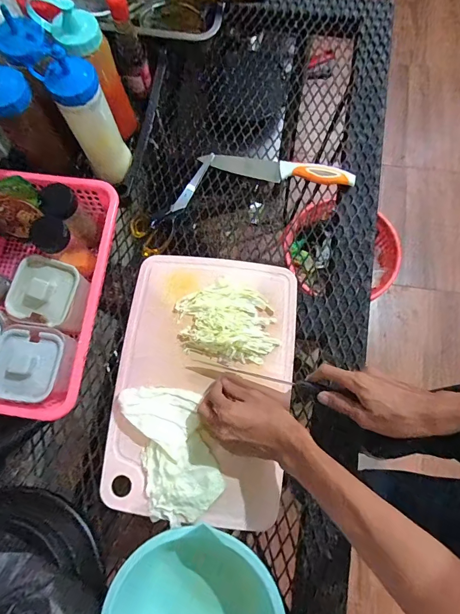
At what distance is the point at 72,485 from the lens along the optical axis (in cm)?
49.0

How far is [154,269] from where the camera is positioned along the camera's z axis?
1.784 feet

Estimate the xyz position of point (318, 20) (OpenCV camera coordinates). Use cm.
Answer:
(16.0, -52.1, 66.6)

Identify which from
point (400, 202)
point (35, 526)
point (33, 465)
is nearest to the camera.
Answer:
point (35, 526)

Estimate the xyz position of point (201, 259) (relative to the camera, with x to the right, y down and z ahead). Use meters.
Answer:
(-0.043, -0.071, 0.540)

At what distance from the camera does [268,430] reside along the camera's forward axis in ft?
1.365

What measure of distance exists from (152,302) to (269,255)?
0.189 metres

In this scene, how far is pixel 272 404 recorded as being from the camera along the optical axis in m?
0.448

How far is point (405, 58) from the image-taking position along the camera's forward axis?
153.0cm

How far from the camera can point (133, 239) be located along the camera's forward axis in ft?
1.856

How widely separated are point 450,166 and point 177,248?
4.933 ft

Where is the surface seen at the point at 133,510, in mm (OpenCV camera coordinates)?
(-125, 264, 474)

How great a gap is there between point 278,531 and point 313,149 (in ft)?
1.864

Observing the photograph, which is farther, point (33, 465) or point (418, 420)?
point (33, 465)

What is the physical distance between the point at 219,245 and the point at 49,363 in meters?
0.289

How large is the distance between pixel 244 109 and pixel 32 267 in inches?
17.10

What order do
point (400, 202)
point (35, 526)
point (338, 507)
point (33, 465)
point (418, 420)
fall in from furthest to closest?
point (400, 202), point (33, 465), point (35, 526), point (418, 420), point (338, 507)

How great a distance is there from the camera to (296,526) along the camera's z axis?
46.6cm

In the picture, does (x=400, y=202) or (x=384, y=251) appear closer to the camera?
(x=384, y=251)

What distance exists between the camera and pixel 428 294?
1.320 metres

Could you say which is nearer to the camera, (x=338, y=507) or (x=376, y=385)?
(x=338, y=507)

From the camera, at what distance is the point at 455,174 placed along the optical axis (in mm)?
1543

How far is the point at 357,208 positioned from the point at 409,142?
1.212 meters
